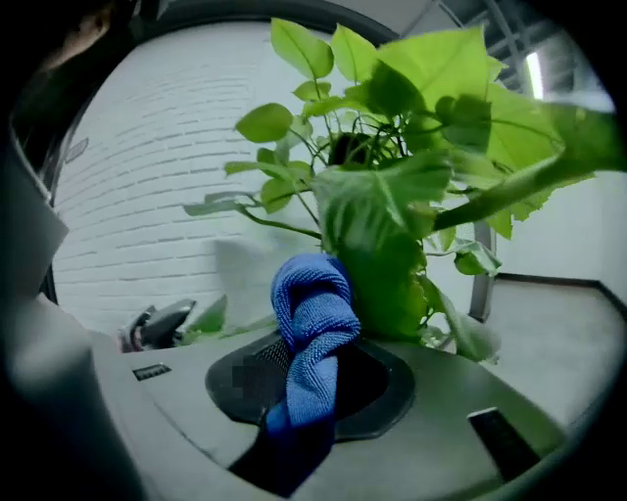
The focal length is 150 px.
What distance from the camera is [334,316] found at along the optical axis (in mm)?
74

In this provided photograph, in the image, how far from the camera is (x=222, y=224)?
1.621 ft

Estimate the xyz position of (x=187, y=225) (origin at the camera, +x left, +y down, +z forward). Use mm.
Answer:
(474, -94, 450)

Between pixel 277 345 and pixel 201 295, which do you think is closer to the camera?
pixel 277 345

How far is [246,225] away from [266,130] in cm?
34.5

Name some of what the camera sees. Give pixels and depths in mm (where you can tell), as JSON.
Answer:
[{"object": "cloth", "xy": [313, 322], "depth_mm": 74}, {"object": "broad leaf", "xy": [377, 253]}]

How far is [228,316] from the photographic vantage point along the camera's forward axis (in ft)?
1.657

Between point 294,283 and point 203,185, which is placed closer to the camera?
point 294,283

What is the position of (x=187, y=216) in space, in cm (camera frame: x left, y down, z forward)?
(47.6, -12.8, 45.0)

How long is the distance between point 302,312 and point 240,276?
51.9cm

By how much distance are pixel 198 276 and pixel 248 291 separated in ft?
0.657

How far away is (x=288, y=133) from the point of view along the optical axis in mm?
293

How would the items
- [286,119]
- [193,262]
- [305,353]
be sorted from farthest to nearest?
[193,262], [286,119], [305,353]

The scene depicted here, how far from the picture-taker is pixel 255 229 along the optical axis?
532 mm

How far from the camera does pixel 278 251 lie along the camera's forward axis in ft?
1.842

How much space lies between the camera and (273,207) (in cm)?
43.9

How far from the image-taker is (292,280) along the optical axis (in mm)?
83

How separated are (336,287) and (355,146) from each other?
0.926ft
